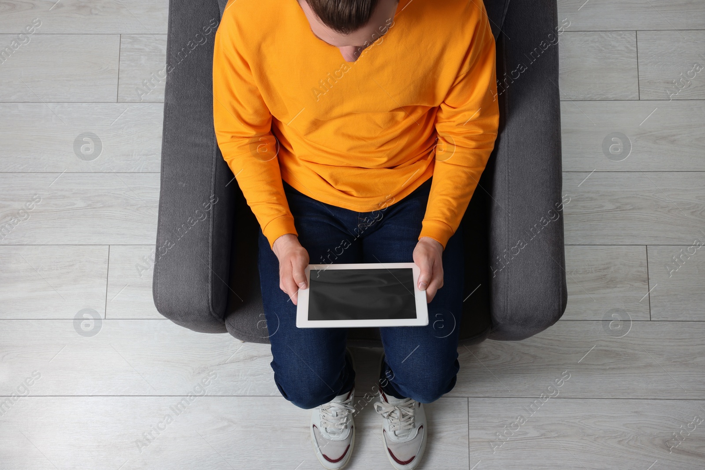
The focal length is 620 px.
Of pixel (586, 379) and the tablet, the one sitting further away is pixel (586, 379).
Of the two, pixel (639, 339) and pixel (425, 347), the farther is pixel (639, 339).
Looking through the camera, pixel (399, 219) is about one hundred thirty centimetres away.
